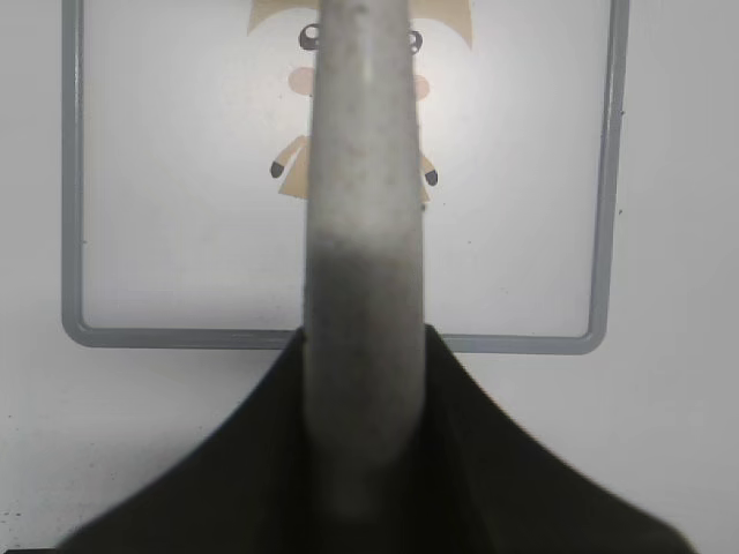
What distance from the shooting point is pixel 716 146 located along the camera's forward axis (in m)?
0.241

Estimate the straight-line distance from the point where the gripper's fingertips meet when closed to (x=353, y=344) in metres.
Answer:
0.044

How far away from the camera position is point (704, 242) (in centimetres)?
24.5

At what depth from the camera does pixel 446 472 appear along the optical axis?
7.4 centimetres

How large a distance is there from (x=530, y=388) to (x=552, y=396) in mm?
10

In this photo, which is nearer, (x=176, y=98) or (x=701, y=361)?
(x=176, y=98)

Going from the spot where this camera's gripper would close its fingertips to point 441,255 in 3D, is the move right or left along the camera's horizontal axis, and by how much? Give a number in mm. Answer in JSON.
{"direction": "right", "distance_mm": 30}

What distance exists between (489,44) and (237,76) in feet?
0.332

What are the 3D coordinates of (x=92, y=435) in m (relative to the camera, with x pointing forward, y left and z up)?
(0.238, 0.116, -0.075)

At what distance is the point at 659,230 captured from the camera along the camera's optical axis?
0.798ft

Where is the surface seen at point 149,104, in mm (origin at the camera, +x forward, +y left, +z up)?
(224, 87, 60)

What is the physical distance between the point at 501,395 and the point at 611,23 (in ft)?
0.527

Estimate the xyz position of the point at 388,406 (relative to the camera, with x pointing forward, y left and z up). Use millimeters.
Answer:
(81, -2, -22)

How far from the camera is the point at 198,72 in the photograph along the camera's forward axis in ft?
0.736

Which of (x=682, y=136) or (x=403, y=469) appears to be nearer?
(x=403, y=469)

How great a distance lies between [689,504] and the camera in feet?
0.840

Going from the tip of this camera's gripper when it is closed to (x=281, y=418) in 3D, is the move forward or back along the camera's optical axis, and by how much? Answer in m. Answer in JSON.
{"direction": "back", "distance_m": 0.038}

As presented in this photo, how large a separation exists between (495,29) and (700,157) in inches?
4.03

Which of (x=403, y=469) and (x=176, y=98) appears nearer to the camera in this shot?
(x=403, y=469)

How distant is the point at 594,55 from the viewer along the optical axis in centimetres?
23.1

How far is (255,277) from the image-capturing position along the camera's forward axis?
232 millimetres

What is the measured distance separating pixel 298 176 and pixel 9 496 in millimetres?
181

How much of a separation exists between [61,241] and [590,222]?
21.5cm

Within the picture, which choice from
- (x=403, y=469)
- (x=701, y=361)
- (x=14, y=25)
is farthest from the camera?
(x=701, y=361)

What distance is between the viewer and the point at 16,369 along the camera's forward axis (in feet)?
0.766

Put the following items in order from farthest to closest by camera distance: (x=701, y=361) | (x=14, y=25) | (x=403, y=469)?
(x=701, y=361) > (x=14, y=25) > (x=403, y=469)

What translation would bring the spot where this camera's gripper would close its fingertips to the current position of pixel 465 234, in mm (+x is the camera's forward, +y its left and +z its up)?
(114, -40, 34)
